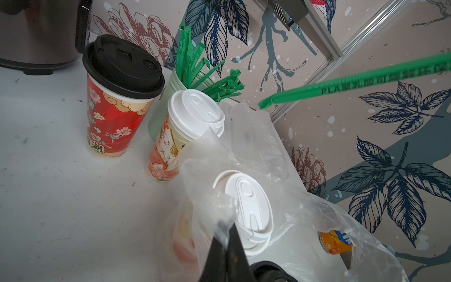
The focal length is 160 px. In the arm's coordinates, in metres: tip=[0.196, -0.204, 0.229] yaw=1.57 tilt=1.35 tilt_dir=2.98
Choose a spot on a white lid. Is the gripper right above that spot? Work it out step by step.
White lid: at (196, 114)
Going straight down, the gripper lands at: (126, 280)
Offset right in the image ~ -0.019 m (as if seen from straight overhead; perspective puts the point's pixel right of the landing spot)
Offset up in the image ~ 0.138 m
Image right, in the arm's axes = (cos(yaw), sin(yaw)) = (cos(1.57), sin(1.57)) = (0.001, 1.000)
Image up, in the arm's axes = (-sin(yaw), cos(yaw)) = (-1.000, 0.001)
Move = offset right * image right + offset up * image up = -0.019 * (0.001, 1.000) + 0.138 * (-1.000, 0.001) = (-0.138, -0.019) m
New position = tip + move = (0.196, -0.204) + (-0.138, -0.019) = (0.058, -0.223) m
Distance to move = sqrt((-0.138)**2 + (-0.019)**2) = 0.139 m
Lined up (within 0.02 m)? 0.139 >= 0.02, so no
